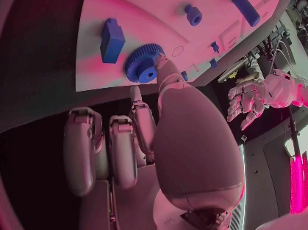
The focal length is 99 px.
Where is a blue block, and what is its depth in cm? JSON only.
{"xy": [112, 40], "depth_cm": 5.8}
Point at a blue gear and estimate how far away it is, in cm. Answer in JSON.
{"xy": [143, 62], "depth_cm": 12.0}
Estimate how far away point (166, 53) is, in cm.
14.9
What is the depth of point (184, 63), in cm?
21.7
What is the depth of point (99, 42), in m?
0.08
